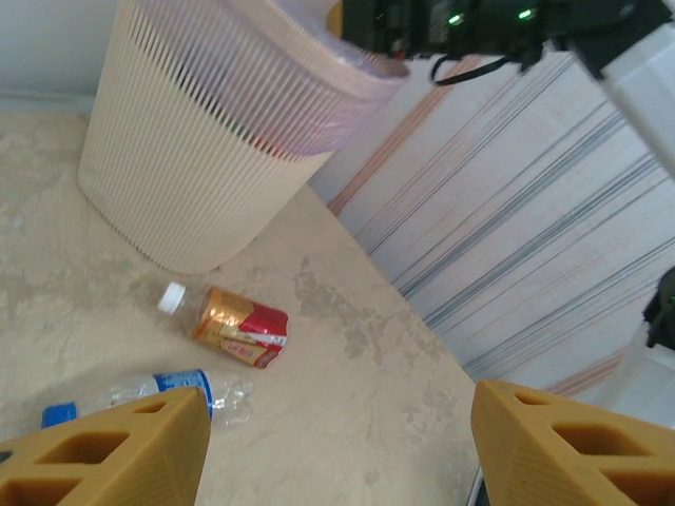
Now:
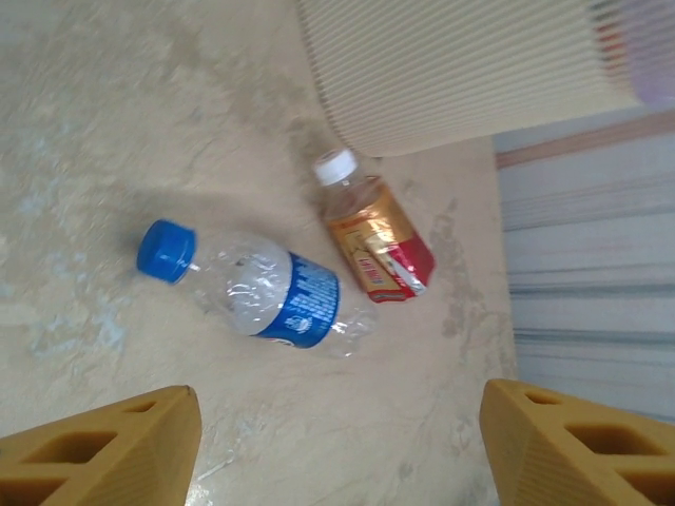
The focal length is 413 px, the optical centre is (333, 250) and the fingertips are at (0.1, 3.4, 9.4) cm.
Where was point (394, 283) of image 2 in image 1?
[261, 347]
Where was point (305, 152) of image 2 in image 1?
[151, 299]
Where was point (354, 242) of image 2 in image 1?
[215, 338]
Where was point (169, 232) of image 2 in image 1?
[54, 412]
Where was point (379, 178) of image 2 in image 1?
[209, 286]
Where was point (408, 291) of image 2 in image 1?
[274, 347]
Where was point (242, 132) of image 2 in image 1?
[91, 316]
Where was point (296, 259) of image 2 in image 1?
[162, 377]
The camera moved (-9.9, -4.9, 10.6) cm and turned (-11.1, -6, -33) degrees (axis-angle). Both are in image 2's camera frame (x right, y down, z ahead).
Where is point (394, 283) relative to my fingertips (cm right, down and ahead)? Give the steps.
Same point in image 1: (261, 347)
Lens distortion: small
With the camera's turn undone = (261, 347) rotated by (11.1, 6, 33) degrees = (286, 228)
Shift in x = 286 − 394 = -108 px
Pixels from centre = 286 − 333 = -47 px
Depth = (focal length × move right − pixels from centre × move ahead) / shift = (413 × (-9.9) − (-47) × 10.6) / (-108) = (-4088.7 − (-498.2)) / (-108) = -3590.5 / (-108) = 33.2 cm
Right of the camera = (x − centre x) × depth / focal length = (394 − 333) × 33.2 / 413 = 4.9 cm
Down from the camera = (y − centre y) × depth / focal length = (283 − 250) × 33.2 / 413 = 2.7 cm
From the fingertips = (right, down, depth) − fingertips = (4.9, 2.7, 33.2) − (0.1, 3.4, 9.4) = (4.8, -0.7, 23.8) cm
Would the fingertips close on that exact spot? no
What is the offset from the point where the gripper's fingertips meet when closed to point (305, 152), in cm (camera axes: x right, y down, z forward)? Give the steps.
Same point in image 1: (151, 299)
Lens distortion: small
With the camera's turn undone = (151, 299) rotated by (11.1, 6, 33) degrees = (220, 130)
Shift in x = 220 − 305 = -85 px
Pixels from centre = 220 − 333 = -113 px
Depth = (focal length × move right − pixels from centre × move ahead) / shift = (413 × (-9.9) − (-113) × 10.6) / (-85) = (-4088.7 − (-1197.8)) / (-85) = -2890.9 / (-85) = 34.0 cm
Right of the camera = (x − centre x) × depth / focal length = (305 − 333) × 34.0 / 413 = -2.3 cm
Down from the camera = (y − centre y) × depth / focal length = (152 − 250) × 34.0 / 413 = -8.1 cm
From the fingertips = (right, down, depth) − fingertips = (-2.3, -8.1, 34.0) − (0.1, 3.4, 9.4) = (-2.4, -11.5, 24.6) cm
Would the fingertips close on that exact spot? no
